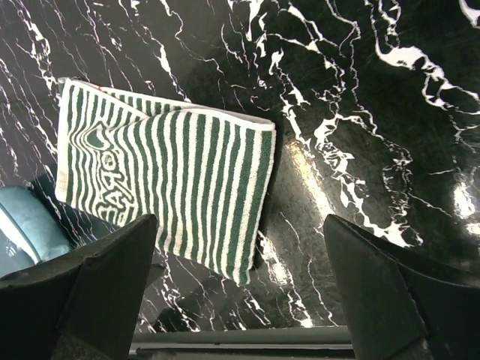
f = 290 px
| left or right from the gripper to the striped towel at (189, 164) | left |
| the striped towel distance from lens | 33.8 centimetres |
